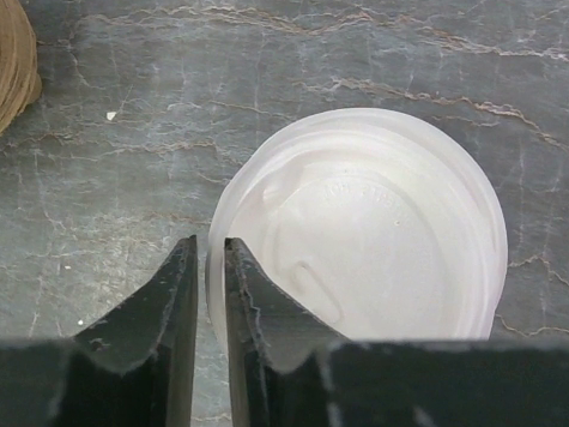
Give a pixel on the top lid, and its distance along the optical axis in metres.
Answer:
(363, 224), 0.166 metres

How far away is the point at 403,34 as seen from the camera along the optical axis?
0.730ft

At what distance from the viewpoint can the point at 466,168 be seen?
16.7 cm

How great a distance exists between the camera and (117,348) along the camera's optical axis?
0.07 m

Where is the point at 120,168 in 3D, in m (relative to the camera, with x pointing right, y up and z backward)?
(-0.076, 0.021, -0.230)

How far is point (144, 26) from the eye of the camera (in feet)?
0.75

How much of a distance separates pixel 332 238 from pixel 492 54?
11.4 cm

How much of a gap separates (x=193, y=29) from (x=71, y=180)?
0.295 feet

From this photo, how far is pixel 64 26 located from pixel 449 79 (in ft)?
0.58

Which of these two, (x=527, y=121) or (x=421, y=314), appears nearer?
(x=421, y=314)

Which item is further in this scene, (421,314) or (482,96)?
(482,96)

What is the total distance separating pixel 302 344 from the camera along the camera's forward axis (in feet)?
0.25

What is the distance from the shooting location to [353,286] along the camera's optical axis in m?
0.17

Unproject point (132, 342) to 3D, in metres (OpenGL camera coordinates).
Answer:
(-0.022, -0.019, -0.074)

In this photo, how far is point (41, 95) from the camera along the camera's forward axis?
0.23m

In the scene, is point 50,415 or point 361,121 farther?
point 361,121

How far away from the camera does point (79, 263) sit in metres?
0.23

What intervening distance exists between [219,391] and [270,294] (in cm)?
14.4
